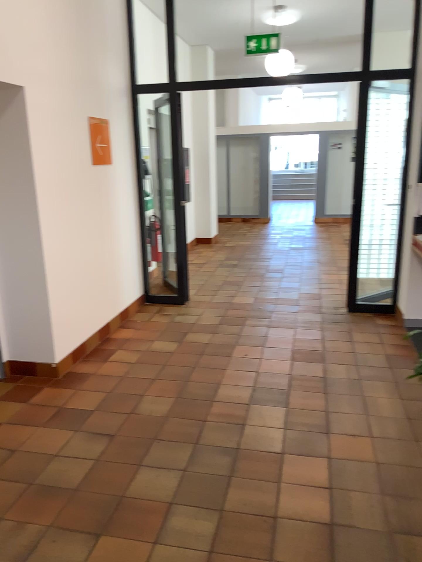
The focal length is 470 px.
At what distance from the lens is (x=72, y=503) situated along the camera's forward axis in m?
2.26

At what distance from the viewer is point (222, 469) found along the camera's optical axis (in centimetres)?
249

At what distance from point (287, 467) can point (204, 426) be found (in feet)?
2.02

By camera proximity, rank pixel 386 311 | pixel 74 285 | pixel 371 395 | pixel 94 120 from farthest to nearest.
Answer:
pixel 386 311
pixel 94 120
pixel 74 285
pixel 371 395

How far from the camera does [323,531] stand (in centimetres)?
206

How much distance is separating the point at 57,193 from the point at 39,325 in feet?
3.30

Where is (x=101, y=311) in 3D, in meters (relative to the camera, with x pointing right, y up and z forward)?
(-1.02, -0.35, 4.37)

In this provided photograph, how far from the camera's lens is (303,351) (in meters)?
3.94

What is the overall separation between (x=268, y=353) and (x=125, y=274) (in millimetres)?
1804

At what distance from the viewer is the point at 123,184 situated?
15.6 ft

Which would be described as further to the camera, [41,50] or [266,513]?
[41,50]

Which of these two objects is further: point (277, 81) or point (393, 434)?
point (277, 81)

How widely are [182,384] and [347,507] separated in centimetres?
153

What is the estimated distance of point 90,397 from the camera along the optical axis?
10.7ft

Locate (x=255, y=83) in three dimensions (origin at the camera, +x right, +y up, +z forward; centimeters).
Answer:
(45, 192, 466)

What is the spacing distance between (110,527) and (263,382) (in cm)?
161

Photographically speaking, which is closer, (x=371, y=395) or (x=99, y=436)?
(x=99, y=436)

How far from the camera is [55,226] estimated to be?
3490 mm

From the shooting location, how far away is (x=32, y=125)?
3.19m

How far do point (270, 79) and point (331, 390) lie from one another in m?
3.12

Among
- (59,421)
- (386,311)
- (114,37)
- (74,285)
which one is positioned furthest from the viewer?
(386,311)

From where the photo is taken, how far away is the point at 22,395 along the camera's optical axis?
3307 millimetres

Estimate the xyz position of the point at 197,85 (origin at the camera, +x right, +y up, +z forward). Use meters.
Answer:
(-0.13, 1.94, 4.78)
